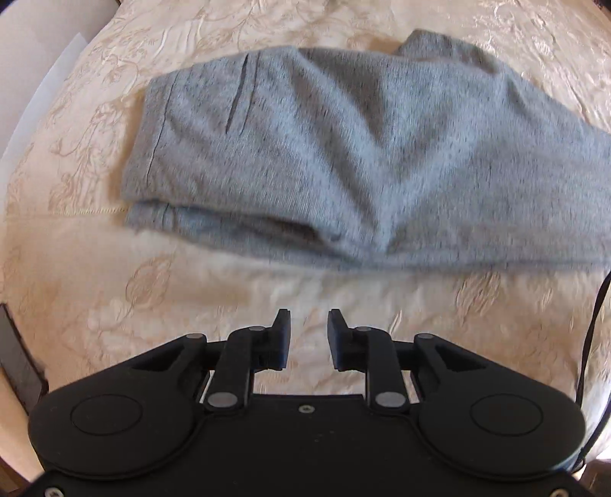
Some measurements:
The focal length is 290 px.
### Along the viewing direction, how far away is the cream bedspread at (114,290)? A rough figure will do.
21 cm.

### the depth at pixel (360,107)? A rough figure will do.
20 cm.

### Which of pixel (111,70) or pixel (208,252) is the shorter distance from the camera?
Pixel (208,252).

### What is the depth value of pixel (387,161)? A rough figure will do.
20 cm.

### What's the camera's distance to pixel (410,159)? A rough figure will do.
20 cm.

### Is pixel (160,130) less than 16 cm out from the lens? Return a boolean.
False

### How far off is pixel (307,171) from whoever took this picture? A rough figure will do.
18 cm.

